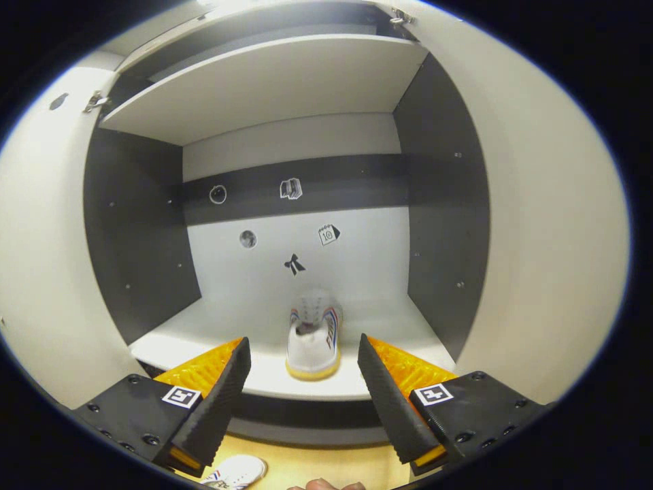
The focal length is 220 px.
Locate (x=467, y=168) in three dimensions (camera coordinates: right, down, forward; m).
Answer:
(0.149, -0.089, 0.177)

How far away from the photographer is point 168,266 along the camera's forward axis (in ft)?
1.16

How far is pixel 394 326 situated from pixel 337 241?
0.21 meters

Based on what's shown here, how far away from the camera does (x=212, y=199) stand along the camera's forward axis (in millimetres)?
406

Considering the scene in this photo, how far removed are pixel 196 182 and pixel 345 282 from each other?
410 mm

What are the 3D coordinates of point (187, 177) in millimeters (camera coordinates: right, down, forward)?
(-311, -178, 398)

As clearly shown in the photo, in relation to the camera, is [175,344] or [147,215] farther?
[147,215]

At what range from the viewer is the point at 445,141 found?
0.21 metres

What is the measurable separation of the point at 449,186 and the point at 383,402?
25.7cm

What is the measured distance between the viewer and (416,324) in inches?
12.40

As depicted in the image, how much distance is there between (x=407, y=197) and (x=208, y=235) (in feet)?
1.40

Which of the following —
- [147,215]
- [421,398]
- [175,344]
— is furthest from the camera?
[147,215]

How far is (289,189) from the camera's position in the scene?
1.316 ft

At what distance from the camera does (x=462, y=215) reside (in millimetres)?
209

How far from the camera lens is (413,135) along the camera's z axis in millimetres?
298

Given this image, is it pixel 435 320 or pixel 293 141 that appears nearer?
pixel 435 320

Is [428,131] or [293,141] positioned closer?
[428,131]

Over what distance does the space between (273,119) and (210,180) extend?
198mm

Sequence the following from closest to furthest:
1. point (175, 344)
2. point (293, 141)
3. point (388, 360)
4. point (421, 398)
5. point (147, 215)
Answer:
point (421, 398) → point (388, 360) → point (175, 344) → point (147, 215) → point (293, 141)

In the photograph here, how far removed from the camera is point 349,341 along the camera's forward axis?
28.7 cm

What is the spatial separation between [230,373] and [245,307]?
1.147ft

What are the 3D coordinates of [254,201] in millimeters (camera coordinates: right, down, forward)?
(-143, -100, 407)

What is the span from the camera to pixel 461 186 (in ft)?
0.65
